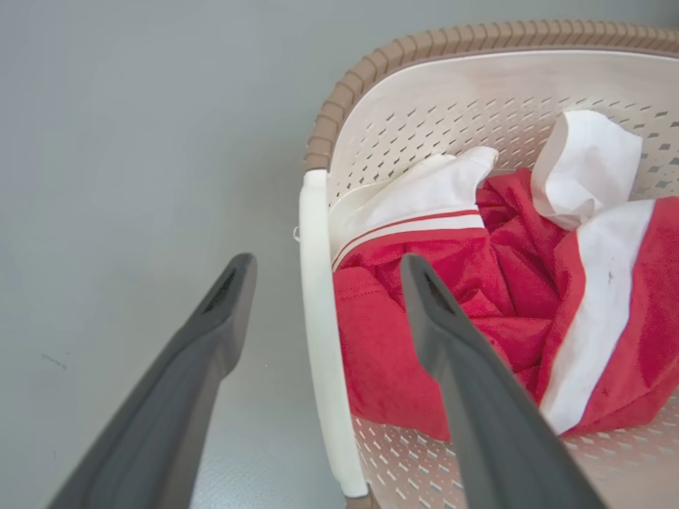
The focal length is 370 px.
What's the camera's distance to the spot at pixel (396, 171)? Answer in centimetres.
24.3 cm

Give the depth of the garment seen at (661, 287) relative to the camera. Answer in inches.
7.7 in

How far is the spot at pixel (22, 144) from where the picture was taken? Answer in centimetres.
25.2 cm

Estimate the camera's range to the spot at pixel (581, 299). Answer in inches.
7.3 in

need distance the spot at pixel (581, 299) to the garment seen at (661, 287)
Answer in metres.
0.051 m

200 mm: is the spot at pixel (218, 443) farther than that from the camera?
yes

